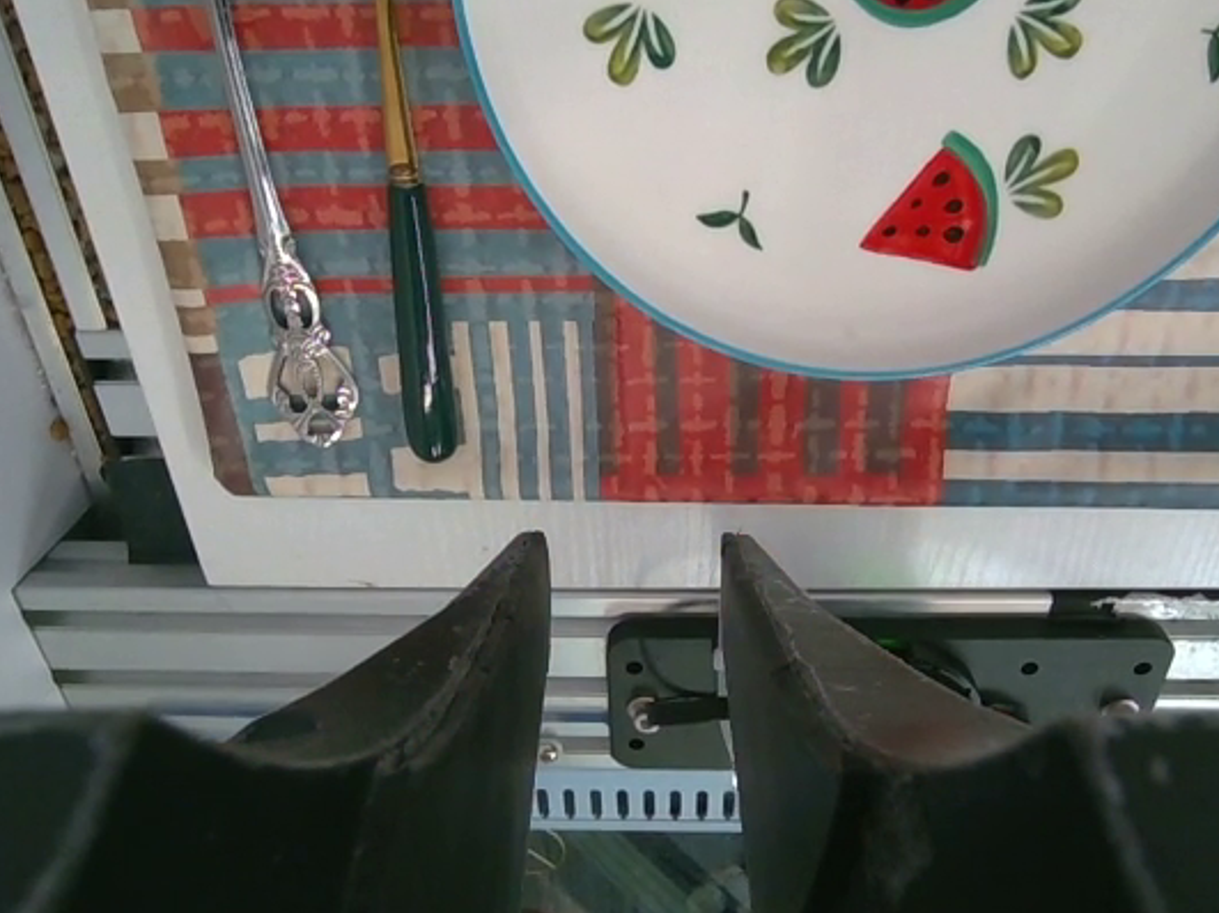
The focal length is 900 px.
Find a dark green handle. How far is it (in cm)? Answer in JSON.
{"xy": [432, 418], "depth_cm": 26.4}
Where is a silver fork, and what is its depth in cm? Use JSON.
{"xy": [313, 388], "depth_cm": 26.8}
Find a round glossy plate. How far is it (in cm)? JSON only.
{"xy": [859, 131], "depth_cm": 22.4}
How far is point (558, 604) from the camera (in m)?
0.319
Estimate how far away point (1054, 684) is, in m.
0.326
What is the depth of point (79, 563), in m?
0.336
